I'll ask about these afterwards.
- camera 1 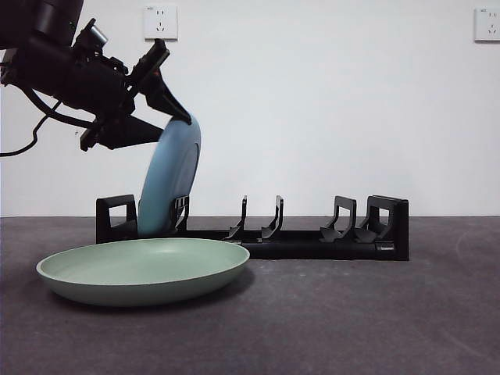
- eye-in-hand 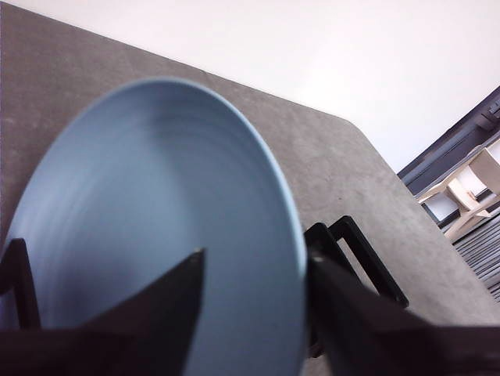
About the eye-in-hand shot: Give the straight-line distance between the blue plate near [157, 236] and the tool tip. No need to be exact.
0.09 m
